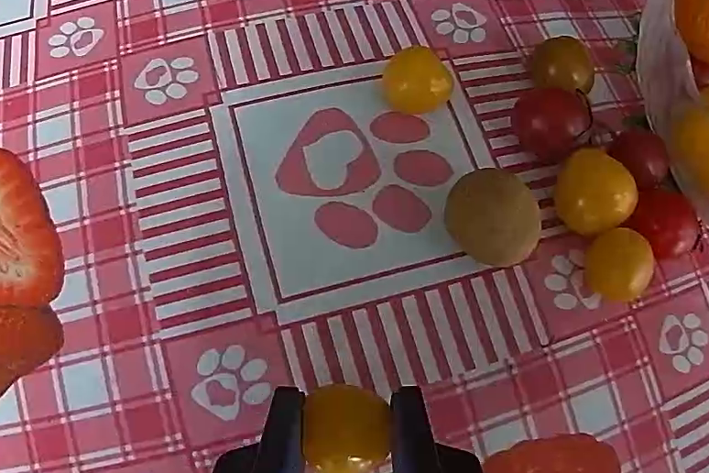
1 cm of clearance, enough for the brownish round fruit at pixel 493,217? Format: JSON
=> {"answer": false}
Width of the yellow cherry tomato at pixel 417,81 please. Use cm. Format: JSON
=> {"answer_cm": 1.9}
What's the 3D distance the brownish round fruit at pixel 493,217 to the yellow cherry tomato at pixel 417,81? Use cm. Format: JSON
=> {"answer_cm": 4.5}
